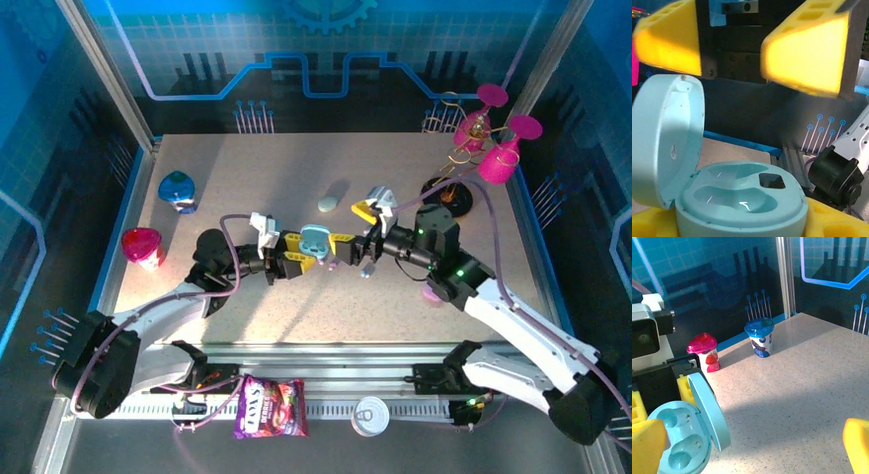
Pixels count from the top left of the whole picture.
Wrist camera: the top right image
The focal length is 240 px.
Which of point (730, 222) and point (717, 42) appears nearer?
point (730, 222)

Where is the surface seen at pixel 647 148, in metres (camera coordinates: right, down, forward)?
(-0.024, 0.007, 0.054)

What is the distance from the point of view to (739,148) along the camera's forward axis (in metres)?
0.704

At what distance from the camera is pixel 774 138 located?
2.546 ft

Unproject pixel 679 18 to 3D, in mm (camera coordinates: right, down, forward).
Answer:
(-49, -68, 164)

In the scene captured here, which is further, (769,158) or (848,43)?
(769,158)

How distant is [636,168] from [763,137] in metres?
0.725

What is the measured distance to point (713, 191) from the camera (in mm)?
71

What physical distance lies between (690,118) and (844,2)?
3.31 inches

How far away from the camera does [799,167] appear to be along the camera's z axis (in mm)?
682

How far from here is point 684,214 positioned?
2.35 inches

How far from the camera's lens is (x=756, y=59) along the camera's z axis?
188 millimetres

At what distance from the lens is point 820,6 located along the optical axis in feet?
0.380

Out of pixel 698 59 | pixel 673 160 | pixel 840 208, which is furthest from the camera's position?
pixel 840 208

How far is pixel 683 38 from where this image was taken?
17.1 cm

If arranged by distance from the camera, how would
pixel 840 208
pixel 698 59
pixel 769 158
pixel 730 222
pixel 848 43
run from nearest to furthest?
pixel 730 222, pixel 848 43, pixel 698 59, pixel 840 208, pixel 769 158

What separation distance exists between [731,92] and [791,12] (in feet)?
1.926

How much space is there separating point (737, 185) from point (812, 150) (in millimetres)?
741

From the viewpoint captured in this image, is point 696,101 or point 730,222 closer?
point 730,222

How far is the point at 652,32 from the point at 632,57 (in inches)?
17.32

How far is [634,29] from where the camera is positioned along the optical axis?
682 millimetres

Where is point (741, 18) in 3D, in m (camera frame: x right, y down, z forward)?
(-0.008, -0.081, 0.197)
